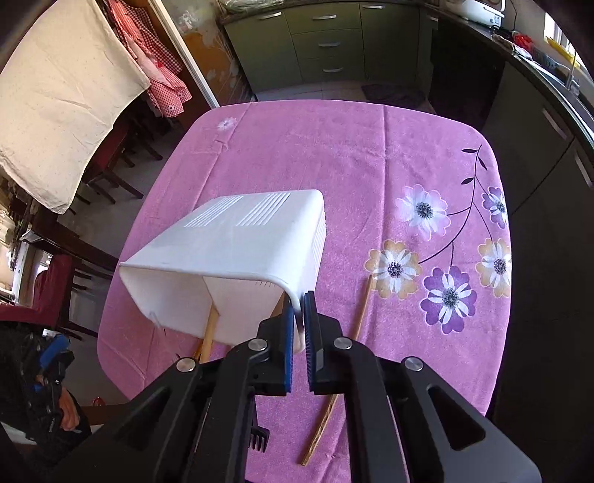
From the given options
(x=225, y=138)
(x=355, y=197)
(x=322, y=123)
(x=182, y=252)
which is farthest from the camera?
(x=225, y=138)

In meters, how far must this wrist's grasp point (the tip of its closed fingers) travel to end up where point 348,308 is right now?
0.112

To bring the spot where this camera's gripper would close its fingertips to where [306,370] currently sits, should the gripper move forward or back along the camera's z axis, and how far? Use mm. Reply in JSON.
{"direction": "forward", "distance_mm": 79}

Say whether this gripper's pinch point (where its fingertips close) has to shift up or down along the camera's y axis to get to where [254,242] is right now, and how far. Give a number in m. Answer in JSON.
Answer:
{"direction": "up", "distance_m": 0.038}

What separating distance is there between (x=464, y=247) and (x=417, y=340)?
0.121 m

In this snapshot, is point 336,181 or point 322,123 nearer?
point 336,181

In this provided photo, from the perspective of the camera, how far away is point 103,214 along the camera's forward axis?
1575 millimetres

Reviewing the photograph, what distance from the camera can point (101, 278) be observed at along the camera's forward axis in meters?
1.300

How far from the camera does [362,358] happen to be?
0.223 feet

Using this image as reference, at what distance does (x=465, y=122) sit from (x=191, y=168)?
122.0cm

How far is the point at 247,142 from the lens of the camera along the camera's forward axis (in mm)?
349

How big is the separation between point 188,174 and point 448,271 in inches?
16.28

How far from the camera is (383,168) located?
0.899 feet

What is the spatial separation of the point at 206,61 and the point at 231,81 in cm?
31.5

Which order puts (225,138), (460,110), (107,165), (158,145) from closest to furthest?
1. (225,138)
2. (460,110)
3. (107,165)
4. (158,145)

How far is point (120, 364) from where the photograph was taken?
25.2 cm

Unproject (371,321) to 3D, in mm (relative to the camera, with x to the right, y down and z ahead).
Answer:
(77, 77, 214)

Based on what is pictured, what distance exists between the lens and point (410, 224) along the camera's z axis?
0.787 ft

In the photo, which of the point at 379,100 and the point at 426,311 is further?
the point at 379,100

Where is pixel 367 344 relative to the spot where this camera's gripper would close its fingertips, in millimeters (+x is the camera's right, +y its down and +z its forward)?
(71, 62, 75)

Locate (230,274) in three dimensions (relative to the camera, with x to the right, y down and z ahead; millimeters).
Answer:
(-32, 14, 110)

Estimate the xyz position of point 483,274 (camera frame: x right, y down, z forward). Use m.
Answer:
(0.218, 0.034, 0.197)

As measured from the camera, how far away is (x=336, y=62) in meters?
1.216

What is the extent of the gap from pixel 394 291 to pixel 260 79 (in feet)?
5.881

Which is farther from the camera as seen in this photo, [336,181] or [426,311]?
[336,181]

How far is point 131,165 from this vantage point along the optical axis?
1.697 m

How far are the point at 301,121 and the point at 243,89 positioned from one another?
57.71 inches
